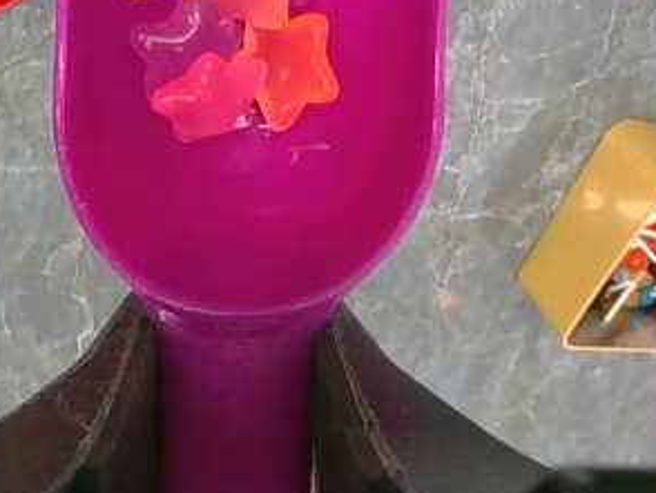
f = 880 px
Operator: What distance separates point <179, 244> from the camera? Give it in centimeters.
Robot: 11.5cm
Operator: For my depth test, please say which of point <12, 215> and point <293, 146> is the farther object.
Robot: Point <12, 215>
Operator: How far is point <219, 487> from where the picture was taken? Give it in centimeters.
Robot: 12.3cm
Operator: 20cm: is point <119, 474> farther than that from the camera?
Robot: Nope
